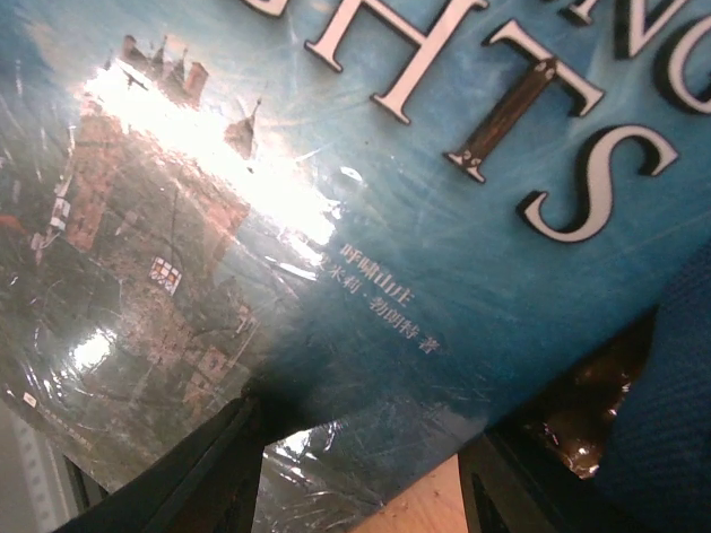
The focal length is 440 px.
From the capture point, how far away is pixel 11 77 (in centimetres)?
7.9

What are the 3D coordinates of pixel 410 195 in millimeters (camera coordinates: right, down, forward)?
(8, -10, 63)

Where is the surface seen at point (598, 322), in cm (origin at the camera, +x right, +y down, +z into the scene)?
(3.5, 0.8, 6.3)

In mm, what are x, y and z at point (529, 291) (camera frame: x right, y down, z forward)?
(25, 4, 64)

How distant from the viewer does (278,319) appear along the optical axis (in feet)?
0.27

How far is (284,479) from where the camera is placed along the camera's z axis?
98 mm

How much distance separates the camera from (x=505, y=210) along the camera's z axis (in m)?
0.06

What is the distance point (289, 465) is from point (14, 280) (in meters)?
0.08

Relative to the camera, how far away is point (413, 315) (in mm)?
71

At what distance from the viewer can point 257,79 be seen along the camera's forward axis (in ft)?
0.21

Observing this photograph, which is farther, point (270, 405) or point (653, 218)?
point (270, 405)

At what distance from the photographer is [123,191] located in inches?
3.20

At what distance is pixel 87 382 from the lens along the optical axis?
10.6 cm

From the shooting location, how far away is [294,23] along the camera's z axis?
2.32 inches

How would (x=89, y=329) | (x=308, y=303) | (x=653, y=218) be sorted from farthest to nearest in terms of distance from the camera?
(x=89, y=329), (x=308, y=303), (x=653, y=218)

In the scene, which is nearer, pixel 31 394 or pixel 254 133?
pixel 254 133

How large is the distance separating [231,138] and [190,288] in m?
0.03

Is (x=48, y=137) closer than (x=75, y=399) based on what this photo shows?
Yes

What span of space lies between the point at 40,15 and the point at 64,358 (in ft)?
0.24

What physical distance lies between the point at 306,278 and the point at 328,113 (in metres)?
0.03

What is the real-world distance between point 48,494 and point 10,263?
0.25 metres

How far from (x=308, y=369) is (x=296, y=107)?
47 millimetres

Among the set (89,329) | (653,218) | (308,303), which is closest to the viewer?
(653,218)
